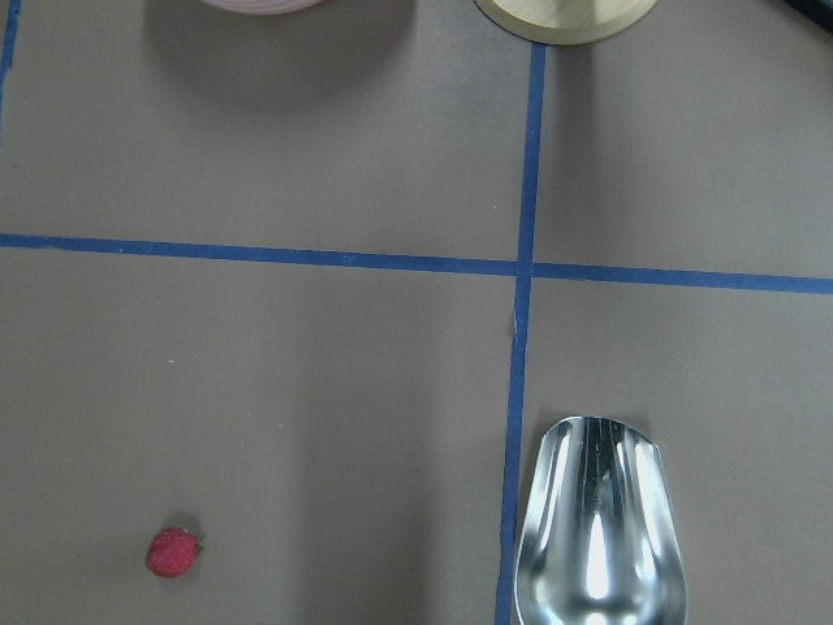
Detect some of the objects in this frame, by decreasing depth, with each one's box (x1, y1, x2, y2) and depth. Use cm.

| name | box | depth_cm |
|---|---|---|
| red strawberry | [146, 527, 200, 578] | 38.4 |
| shiny metal scoop | [514, 417, 687, 625] | 36.3 |

